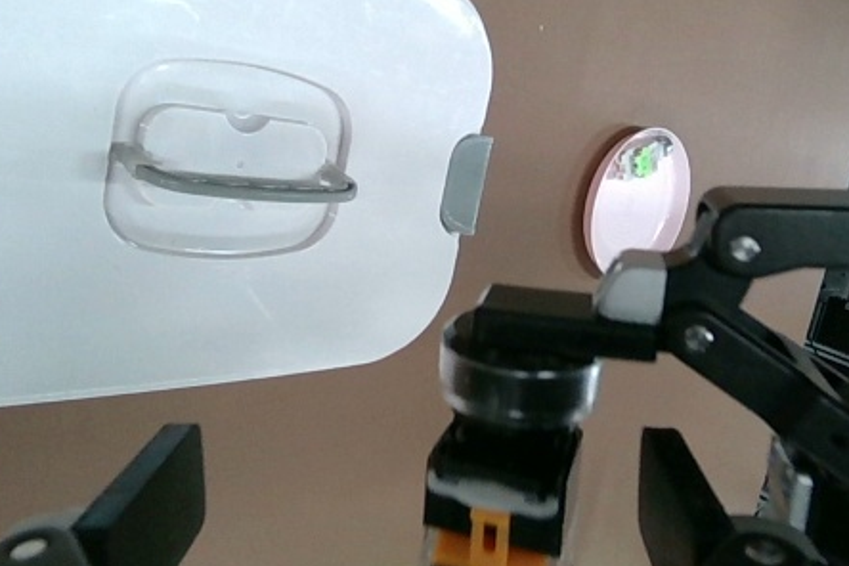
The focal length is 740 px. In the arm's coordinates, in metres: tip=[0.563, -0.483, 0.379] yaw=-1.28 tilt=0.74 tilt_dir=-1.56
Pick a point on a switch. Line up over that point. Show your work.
Switch: at (507, 457)
Where the gripper would land: (104, 227)
Gap right in the image ~ 0.030 m
Gap up in the image ~ -0.013 m
Image right, in the arm's axes = (cos(yaw), sin(yaw)) = (cos(-1.28), sin(-1.28)) = (0.287, -0.958)
Image up, in the arm's axes = (-sin(yaw), cos(yaw)) = (0.958, 0.287)
Move = gap right * image right + gap up * image up = 0.030 * (0.287, -0.958) + (-0.013) * (0.958, 0.287) = (-0.004, -0.032) m
Target = tip + move = (0.563, -0.483) + (-0.004, -0.032) = (0.559, -0.515) m
Distance to move = sqrt((-0.004)**2 + (-0.032)**2) = 0.032 m
Lined up already (within 0.02 m)? 0.032 >= 0.02, so no
